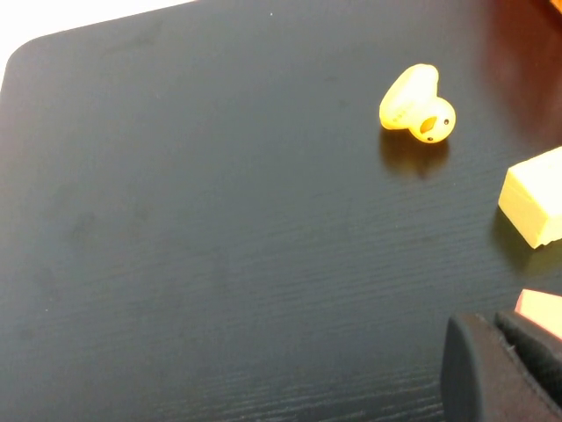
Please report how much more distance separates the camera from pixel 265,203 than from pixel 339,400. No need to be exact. The extra depth of pixel 265,203 over pixel 339,400 is 84 millimetres.
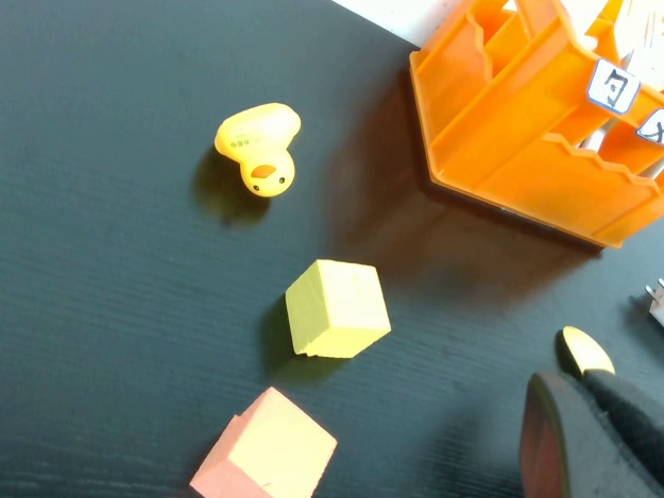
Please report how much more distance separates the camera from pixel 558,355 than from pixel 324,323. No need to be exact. The extra depth of pixel 558,355 over pixel 324,323 is 136 millimetres.
